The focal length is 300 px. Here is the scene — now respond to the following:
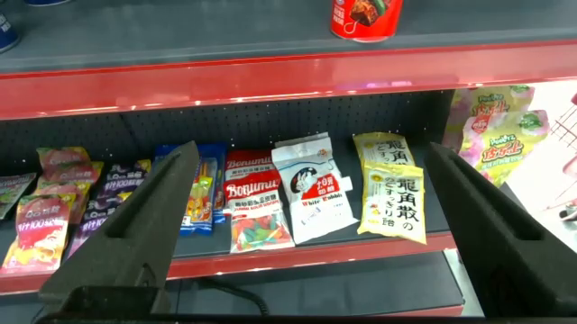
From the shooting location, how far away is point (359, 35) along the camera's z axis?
0.282 meters

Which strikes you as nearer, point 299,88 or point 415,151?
point 299,88

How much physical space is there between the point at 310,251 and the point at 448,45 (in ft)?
1.418

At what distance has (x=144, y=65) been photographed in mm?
270

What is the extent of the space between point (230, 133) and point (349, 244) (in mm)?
379

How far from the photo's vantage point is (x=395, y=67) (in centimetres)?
28.5

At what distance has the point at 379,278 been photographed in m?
0.929

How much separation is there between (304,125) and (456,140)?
358mm

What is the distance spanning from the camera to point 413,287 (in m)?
0.912

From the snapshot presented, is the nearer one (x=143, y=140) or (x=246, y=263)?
(x=246, y=263)

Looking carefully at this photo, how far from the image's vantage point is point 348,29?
0.924 ft

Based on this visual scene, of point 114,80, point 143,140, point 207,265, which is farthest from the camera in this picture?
point 143,140

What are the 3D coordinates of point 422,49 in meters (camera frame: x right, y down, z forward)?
(0.129, -0.108, 0.282)

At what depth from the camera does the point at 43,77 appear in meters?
0.266

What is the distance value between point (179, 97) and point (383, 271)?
87.8 centimetres

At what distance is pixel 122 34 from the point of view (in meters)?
0.308

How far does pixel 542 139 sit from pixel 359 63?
51.9 cm

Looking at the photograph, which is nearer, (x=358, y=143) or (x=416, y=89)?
(x=416, y=89)

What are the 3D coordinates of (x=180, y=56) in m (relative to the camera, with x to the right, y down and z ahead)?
(-0.098, -0.098, 0.271)

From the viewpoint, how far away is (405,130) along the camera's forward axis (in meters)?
0.781

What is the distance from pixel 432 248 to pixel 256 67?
0.539 meters

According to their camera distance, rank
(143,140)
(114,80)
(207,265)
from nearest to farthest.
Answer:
(114,80) < (207,265) < (143,140)

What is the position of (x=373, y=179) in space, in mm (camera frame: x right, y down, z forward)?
(194, 37, 669)
